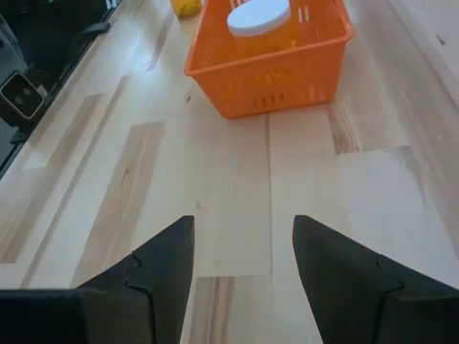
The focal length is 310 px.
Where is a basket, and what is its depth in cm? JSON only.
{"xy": [285, 79], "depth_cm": 22.2}
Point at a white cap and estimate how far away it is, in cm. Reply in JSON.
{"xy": [259, 14], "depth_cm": 21.9}
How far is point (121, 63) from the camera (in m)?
0.41
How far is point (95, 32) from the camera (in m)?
0.50
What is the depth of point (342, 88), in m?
0.25
